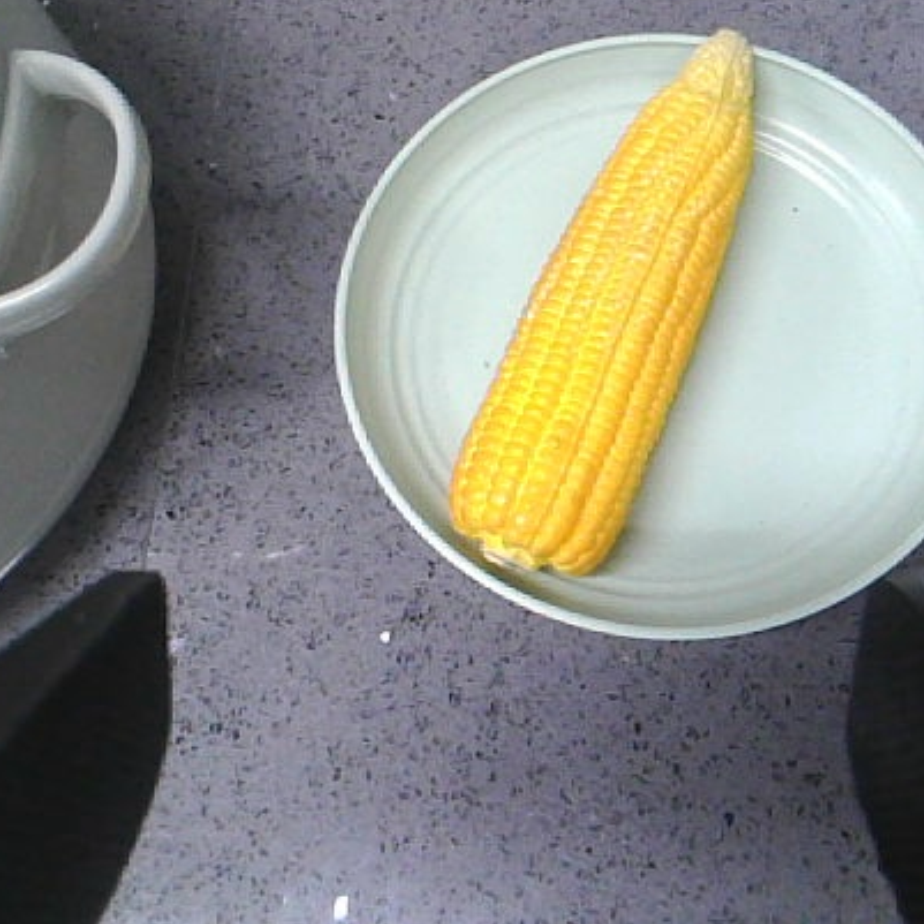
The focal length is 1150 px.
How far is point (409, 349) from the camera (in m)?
0.359
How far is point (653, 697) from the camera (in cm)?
33.0
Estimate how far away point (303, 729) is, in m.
0.333
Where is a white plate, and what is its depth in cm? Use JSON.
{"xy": [828, 427], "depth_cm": 34.8}
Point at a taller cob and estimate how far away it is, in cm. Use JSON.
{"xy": [565, 427], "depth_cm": 30.5}
